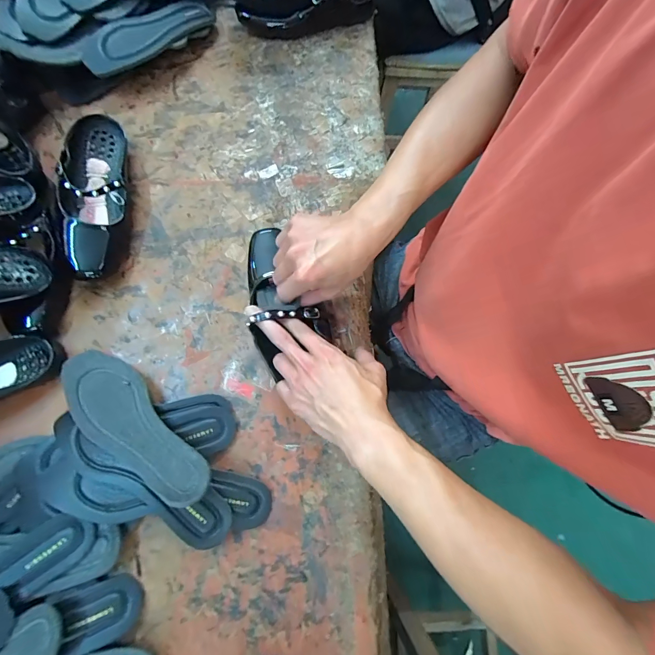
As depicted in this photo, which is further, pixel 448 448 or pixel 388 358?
pixel 388 358

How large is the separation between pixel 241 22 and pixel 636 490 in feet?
2.523

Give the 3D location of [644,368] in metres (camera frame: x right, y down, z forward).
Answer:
(0.176, 0.022, 0.188)

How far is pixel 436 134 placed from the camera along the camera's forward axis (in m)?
0.334

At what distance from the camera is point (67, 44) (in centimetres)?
47.5

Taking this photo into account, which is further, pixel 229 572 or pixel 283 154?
pixel 283 154

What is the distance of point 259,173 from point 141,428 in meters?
0.366

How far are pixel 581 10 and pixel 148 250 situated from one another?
487mm

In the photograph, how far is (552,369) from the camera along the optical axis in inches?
10.21

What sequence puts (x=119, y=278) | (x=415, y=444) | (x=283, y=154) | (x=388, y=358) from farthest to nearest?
(x=388, y=358) → (x=283, y=154) → (x=119, y=278) → (x=415, y=444)

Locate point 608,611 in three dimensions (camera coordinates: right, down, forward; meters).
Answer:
(0.173, 0.175, 0.211)

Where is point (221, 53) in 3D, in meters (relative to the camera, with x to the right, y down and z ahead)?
(-0.177, -0.455, 0.549)

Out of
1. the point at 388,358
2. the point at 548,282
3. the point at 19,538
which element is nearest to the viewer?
the point at 548,282

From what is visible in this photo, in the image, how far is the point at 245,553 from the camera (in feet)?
1.202

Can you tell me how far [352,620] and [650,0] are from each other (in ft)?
1.719

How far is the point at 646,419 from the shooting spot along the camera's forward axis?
20.0 cm

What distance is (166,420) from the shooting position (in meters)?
0.384

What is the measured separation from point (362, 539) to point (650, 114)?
1.376ft

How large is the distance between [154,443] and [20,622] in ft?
0.613

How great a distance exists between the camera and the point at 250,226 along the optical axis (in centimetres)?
46.8

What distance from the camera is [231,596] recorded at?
355 mm

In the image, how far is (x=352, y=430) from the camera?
30.7 cm
